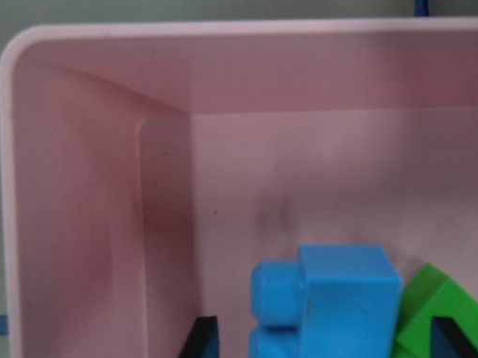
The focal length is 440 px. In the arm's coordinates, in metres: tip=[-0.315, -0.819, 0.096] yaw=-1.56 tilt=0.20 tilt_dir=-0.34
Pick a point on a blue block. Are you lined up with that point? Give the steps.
Blue block: pixel (325, 308)
Where the gripper would land: (329, 330)
Gap right in the picture ≈ -0.002 m
Gap up in the picture ≈ 0.008 m
Picture right, in the arm's axes = (cos(yaw), sin(yaw)) = (cos(-1.56), sin(-1.56)) = (0.011, -1.000)
Picture up, in the arm's axes = (-sin(yaw), cos(yaw)) = (1.000, 0.011)
Move = gap right * picture right + gap up * picture up = -0.002 * (0.011, -1.000) + 0.008 * (1.000, 0.011) = (0.008, 0.002) m
Target = tip + move = (-0.315, -0.819) + (0.008, 0.002) = (-0.307, -0.817) m
Length of the move = sqrt(0.008^2 + 0.002^2) = 0.008 m
Lined up (within 0.02 m)? 0.008 < 0.02, so yes
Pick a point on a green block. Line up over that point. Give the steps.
Green block: pixel (432, 295)
Where the gripper would land: (329, 330)
Gap right in the picture ≈ 0.054 m
Gap up in the picture ≈ 0.003 m
Picture right, in the arm's axes = (cos(yaw), sin(yaw)) = (cos(-1.56), sin(-1.56)) = (0.011, -1.000)
Picture up, in the arm's axes = (-sin(yaw), cos(yaw)) = (1.000, 0.011)
Move = gap right * picture right + gap up * picture up = 0.054 * (0.011, -1.000) + 0.003 * (1.000, 0.011) = (0.004, -0.054) m
Target = tip + move = (-0.315, -0.819) + (0.004, -0.054) = (-0.311, -0.873) m
Length of the move = sqrt(0.004^2 + (-0.054)^2) = 0.054 m
Lined up before the move (within 0.02 m)? 0.054 >= 0.02, so no
